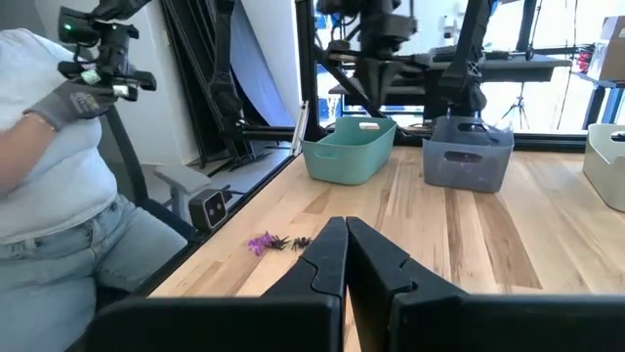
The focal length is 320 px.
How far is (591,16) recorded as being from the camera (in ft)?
7.045

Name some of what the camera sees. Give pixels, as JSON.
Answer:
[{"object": "person", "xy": [59, 176]}]

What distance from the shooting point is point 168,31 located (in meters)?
2.760

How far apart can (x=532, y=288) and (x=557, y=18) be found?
2.621 m

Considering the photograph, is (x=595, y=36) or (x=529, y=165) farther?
(x=595, y=36)

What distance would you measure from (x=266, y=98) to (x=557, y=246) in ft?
10.537

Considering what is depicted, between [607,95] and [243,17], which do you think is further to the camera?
[243,17]

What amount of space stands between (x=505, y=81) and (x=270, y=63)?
2924 millimetres

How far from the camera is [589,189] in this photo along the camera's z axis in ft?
1.675

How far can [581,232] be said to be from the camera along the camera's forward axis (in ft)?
1.340

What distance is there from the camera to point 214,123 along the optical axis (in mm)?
3093

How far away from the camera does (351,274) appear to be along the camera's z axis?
3.51 inches

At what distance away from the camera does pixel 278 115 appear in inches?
137.16

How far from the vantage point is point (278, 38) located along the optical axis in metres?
3.416

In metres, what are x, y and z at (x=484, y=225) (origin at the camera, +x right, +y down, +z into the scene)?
(0.229, 0.067, 0.435)

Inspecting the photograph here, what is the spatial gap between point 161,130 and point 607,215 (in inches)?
123.19

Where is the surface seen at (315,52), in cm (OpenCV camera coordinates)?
(-0.5, -29.1, 74.3)

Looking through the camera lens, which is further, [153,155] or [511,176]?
[153,155]
